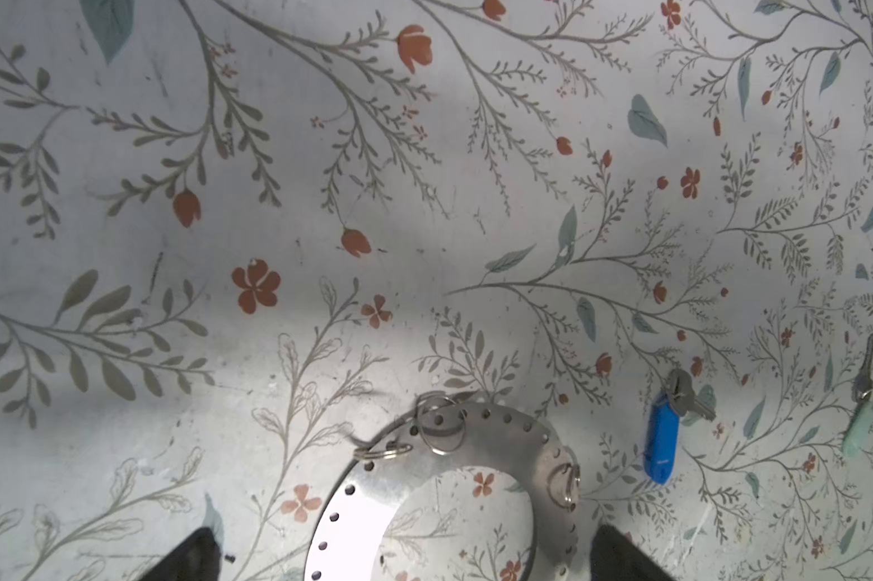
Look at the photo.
does the blue-tagged key at (660,433) fall within 0.088 m of gripper tips Answer: no
